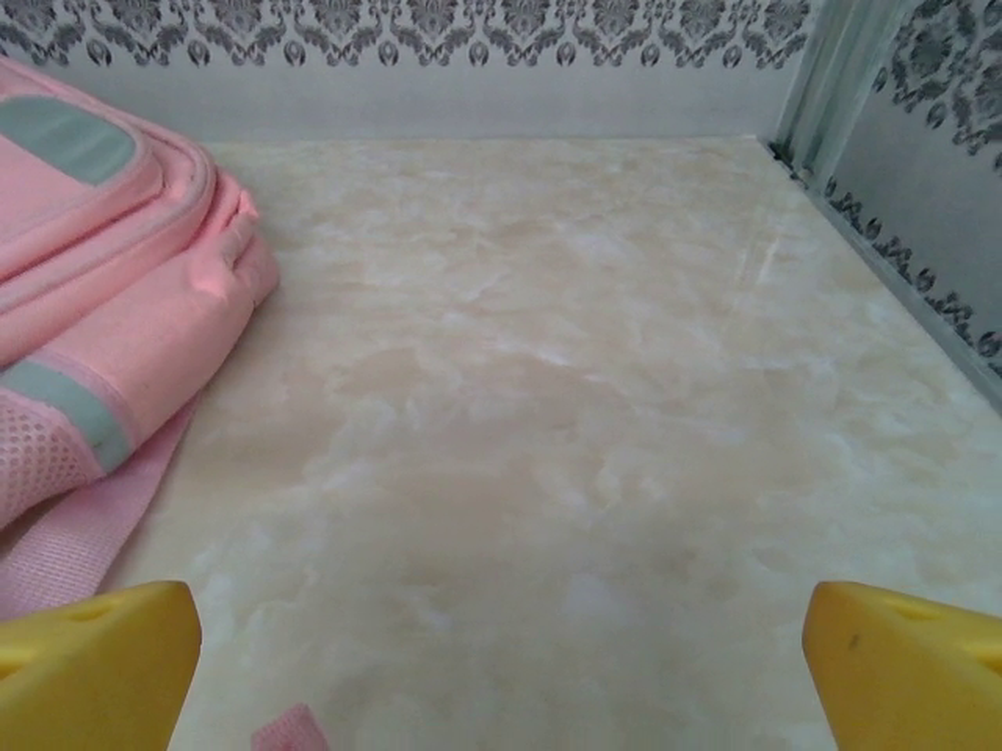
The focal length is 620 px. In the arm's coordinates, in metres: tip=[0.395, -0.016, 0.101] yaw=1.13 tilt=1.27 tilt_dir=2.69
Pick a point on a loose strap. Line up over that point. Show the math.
Loose strap: at (63, 548)
Spot straight below the gripper: below the picture
Gap right in the picture ≈ -0.131 m
Gap up in the picture ≈ 0.058 m
Picture right, in the arm's axes = (cos(yaw), sin(yaw)) = (cos(1.13), sin(1.13)) = (0.427, 0.904)
Picture up, in the arm's axes = (-sin(yaw), cos(yaw)) = (-0.904, 0.427)
Move = gap right · picture right + gap up · picture up = -0.131 · (0.427, 0.904) + 0.058 · (-0.904, 0.427) = (-0.108, -0.094) m
Goal = tip + move = (0.395, -0.016) + (-0.108, -0.094) = (0.287, -0.110) m
Distance to move = √((-0.108)² + (-0.094)²) = 0.143 m
Lined up already (within 0.02 m)? 0.143 ≥ 0.02, so no
